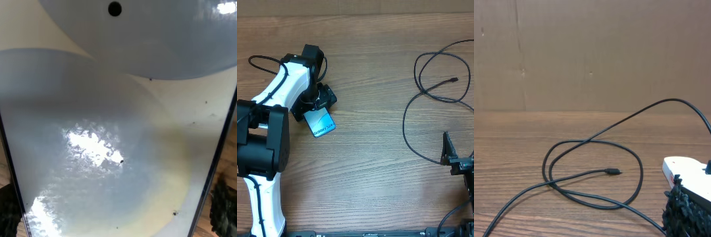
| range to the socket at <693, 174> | 12.6 inches |
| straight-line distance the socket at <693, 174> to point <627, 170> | 4.6 inches |
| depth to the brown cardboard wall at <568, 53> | 22.5 inches |
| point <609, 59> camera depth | 23.0 inches |
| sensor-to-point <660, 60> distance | 23.4 inches |
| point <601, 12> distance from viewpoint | 21.1 inches |
